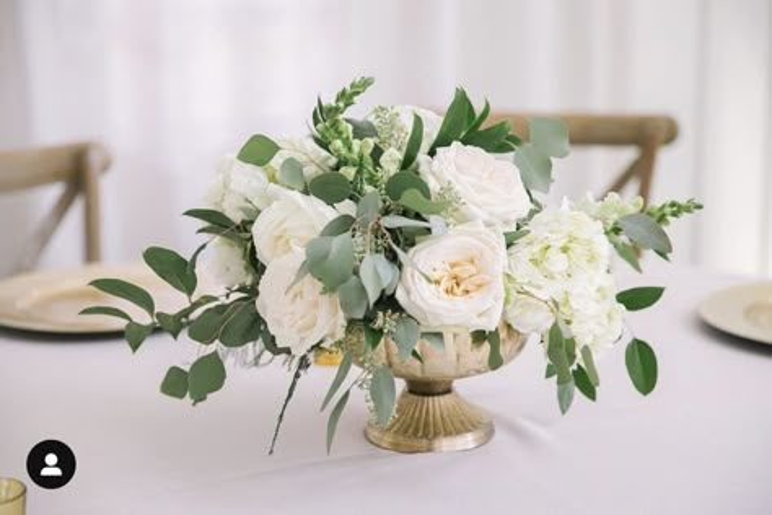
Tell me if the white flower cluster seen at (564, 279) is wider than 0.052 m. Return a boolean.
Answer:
True
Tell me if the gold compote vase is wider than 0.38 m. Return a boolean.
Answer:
False
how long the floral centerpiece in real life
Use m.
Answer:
0.47 m.
